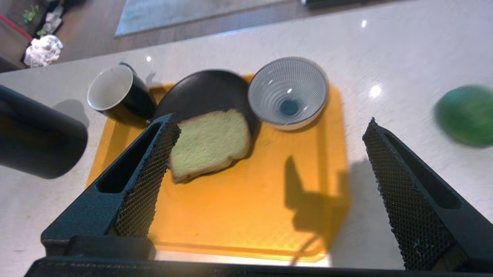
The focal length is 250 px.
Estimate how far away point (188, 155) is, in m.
0.39
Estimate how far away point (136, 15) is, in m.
2.09
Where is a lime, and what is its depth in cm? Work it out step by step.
Position in the image: (466, 115)
Edges: (463, 86), (463, 144)
Apparent span = 144 - 86 = 58 px
Real span ≈ 7.4 cm
Depth = focal length × real span / apparent span = 250 × 7.4 / 58 = 31.9 cm
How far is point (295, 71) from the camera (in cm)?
39.0
